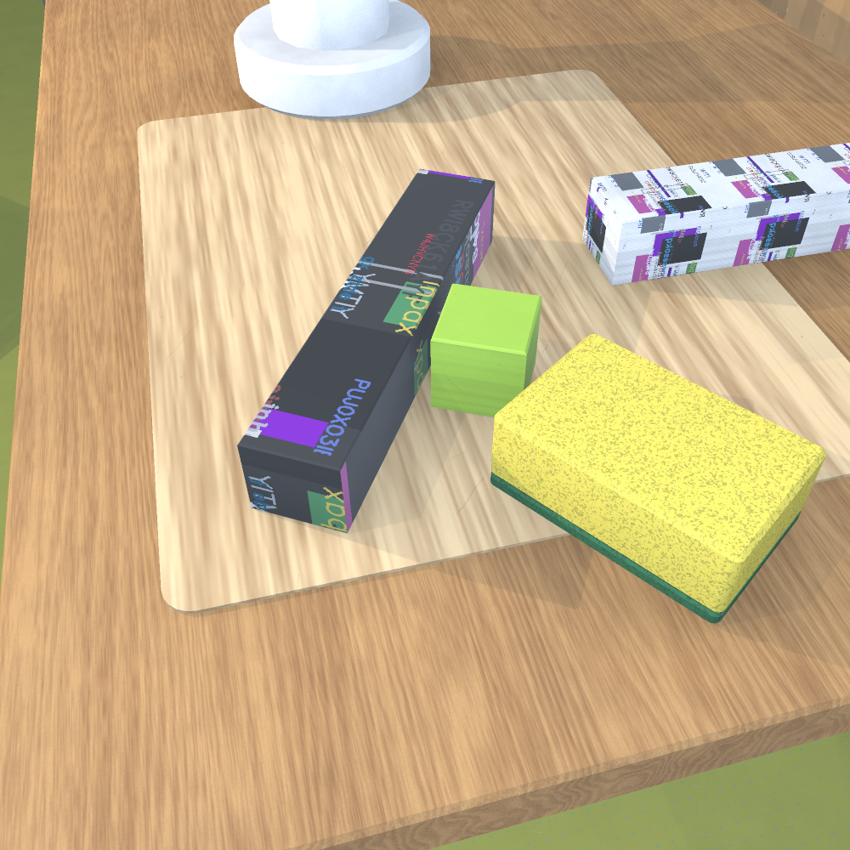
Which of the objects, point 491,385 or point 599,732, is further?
point 491,385

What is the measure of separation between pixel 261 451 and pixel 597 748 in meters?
0.153

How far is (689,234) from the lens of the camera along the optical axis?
1.460 ft

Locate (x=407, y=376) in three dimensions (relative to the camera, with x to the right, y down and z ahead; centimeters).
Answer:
(-0.7, -2.0, 38.1)

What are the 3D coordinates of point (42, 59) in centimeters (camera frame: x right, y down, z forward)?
(-27.9, -26.6, 66.0)

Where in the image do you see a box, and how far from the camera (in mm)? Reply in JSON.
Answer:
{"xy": [366, 356], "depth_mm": 364}

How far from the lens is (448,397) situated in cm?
38.9

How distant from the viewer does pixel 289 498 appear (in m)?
0.344

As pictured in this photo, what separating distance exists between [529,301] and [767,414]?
0.376 feet

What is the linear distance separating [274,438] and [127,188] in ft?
0.897

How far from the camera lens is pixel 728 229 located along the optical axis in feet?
1.473

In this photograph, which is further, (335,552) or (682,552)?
(335,552)

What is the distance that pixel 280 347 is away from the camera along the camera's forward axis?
0.427 m

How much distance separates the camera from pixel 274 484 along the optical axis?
0.341m

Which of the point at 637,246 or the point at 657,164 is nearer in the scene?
the point at 637,246

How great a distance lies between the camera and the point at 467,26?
0.693 meters

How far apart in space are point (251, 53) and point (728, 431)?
40.9cm

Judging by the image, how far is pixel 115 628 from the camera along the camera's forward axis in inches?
12.66
